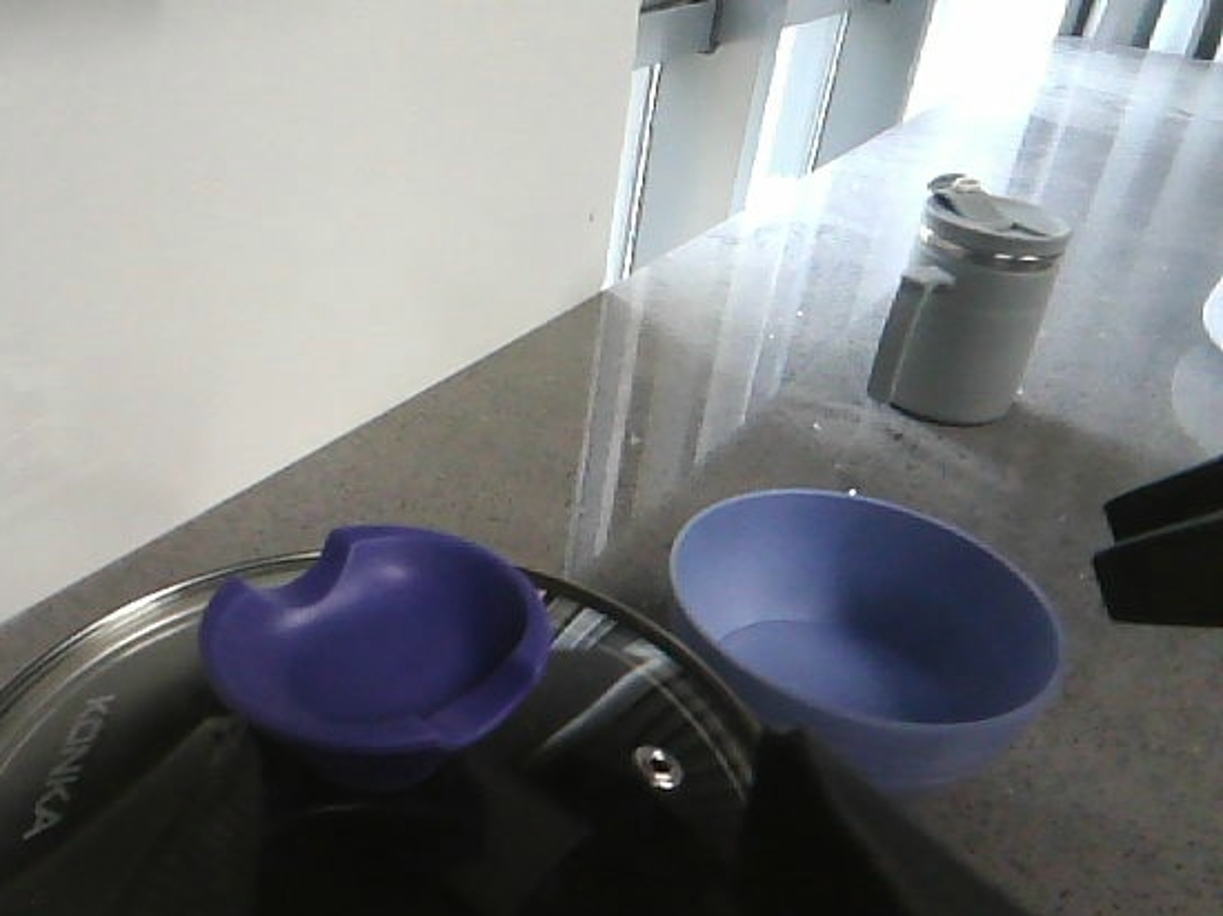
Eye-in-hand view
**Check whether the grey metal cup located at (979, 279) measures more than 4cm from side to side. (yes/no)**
yes

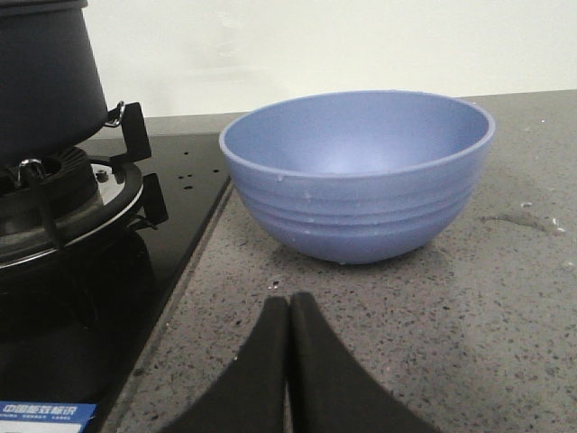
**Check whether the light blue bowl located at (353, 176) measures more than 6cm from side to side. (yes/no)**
yes

